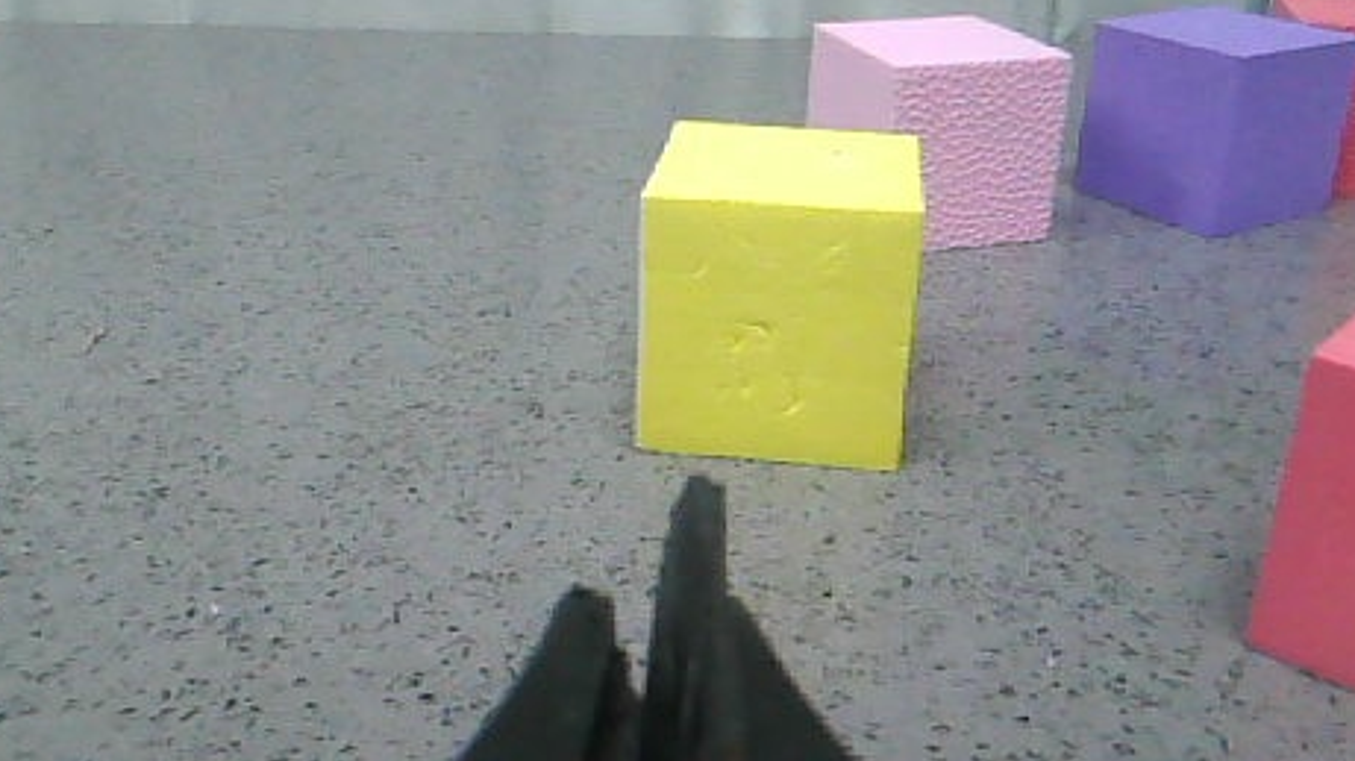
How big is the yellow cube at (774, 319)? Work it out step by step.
Actual size ≈ 7.9 cm
Edges: (763, 456), (790, 129)
Size in pixels = √((790 - 763)² + (456 - 129)²) = 328 px
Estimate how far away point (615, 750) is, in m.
0.10
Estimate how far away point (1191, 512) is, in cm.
31.0
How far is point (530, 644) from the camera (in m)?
0.26
